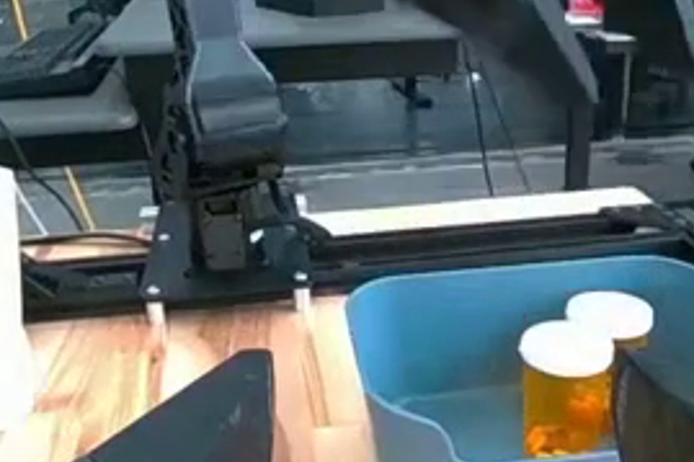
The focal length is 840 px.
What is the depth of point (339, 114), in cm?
371.8
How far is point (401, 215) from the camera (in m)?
0.79
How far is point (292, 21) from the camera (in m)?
1.05
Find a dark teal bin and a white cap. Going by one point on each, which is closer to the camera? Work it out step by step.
Dark teal bin: at (437, 323), depth: about 48.8 cm
White cap: at (568, 352), depth: about 41.8 cm
Comparison: 41.8 < 48.8
Closer: white cap
